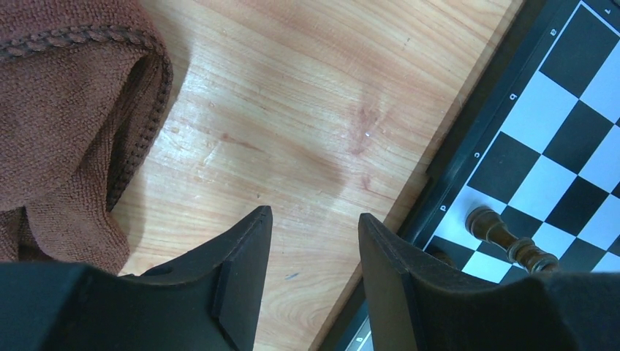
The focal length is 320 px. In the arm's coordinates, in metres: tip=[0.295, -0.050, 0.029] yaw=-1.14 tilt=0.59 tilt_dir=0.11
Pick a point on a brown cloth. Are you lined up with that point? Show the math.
Brown cloth: pixel (87, 69)
Where the gripper would land: (306, 201)
Error right in the picture ≈ -0.078 m
Error up in the picture ≈ 0.065 m
Picture right, in the arm's axes = (cos(yaw), sin(yaw)) = (cos(-1.14), sin(-1.14)) = (0.418, -0.909)
Picture up, in the arm's axes = (-sin(yaw), cos(yaw)) = (0.909, 0.418)
Move = error right · picture right + error up · picture up = -0.078 · (0.418, -0.909) + 0.065 · (0.909, 0.418) = (0.026, 0.098) m
New position = tip + move = (0.295, -0.050) + (0.026, 0.098) = (0.321, 0.048) m
Length of the move = √(0.026² + 0.098²) = 0.101 m
Lined up (within 0.02 m)? 0.101 ≥ 0.02, so no
